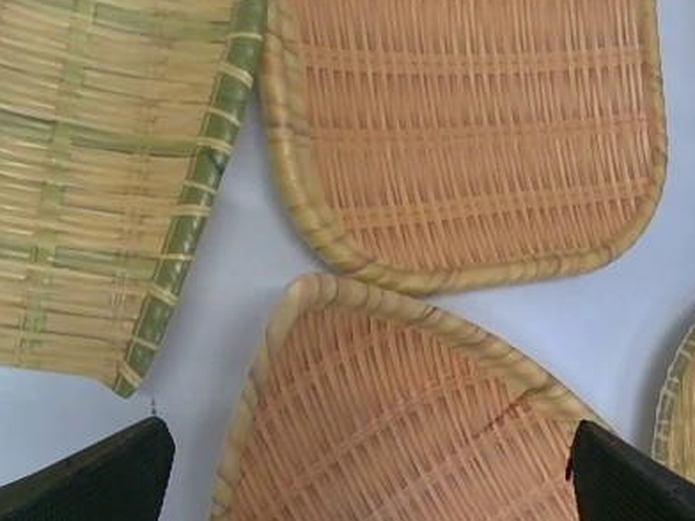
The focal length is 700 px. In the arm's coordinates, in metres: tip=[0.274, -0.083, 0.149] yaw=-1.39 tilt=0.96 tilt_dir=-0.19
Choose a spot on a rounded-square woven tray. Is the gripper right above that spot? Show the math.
Rounded-square woven tray: pixel (463, 82)
Where the gripper would land: (256, 401)
Gap right in the image ≈ 0.100 m
Gap up in the image ≈ 0.133 m
Image right, in the arm's axes = (cos(yaw), sin(yaw)) = (cos(-1.39), sin(-1.39)) = (0.180, -0.984)
Image up, in the arm's axes = (-sin(yaw), cos(yaw)) = (0.984, 0.180)
Move = gap right × image right + gap up × image up = 0.100 × (0.180, -0.984) + 0.133 × (0.984, 0.180) = (0.149, -0.074) m
Goal = tip + move = (0.274, -0.083) + (0.149, -0.074) = (0.423, -0.157) m
Length of the move = √(0.149² + (-0.074)²) = 0.166 m
Lined up (within 0.02 m)? 0.166 ≥ 0.02, so no
